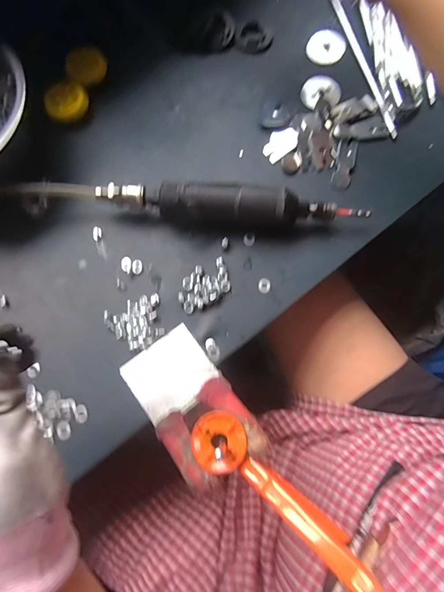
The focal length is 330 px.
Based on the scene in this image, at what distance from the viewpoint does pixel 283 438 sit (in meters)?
0.418

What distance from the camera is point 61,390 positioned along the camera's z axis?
0.314 metres

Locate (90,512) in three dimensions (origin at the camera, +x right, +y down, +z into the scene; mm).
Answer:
(-154, 253, 387)

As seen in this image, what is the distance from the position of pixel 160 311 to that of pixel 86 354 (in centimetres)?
8.1

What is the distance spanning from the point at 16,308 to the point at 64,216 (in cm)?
10.9

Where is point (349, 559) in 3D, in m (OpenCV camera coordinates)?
(0.087, 0.179, 0.225)

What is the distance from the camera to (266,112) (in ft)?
1.290

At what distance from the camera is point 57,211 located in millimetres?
362

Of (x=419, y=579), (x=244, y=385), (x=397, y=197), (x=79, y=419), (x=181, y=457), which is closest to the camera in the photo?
(x=419, y=579)

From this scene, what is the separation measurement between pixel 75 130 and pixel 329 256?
1.066ft

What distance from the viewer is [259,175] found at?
37.8 centimetres

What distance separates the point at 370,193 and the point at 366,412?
10.05 inches

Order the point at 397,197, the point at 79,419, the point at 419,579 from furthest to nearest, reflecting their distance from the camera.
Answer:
the point at 397,197, the point at 79,419, the point at 419,579

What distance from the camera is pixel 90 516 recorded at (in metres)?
0.386

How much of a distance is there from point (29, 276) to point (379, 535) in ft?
1.336

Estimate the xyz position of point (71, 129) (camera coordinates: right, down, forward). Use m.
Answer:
(-0.176, -0.194, 0.388)

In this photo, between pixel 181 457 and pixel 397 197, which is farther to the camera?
pixel 397 197

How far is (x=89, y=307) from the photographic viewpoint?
333 millimetres

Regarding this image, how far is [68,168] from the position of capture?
0.368 metres

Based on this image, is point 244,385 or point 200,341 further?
point 244,385

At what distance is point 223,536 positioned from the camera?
36.9 cm

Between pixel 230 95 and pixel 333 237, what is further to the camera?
pixel 230 95

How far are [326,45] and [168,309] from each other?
385 millimetres
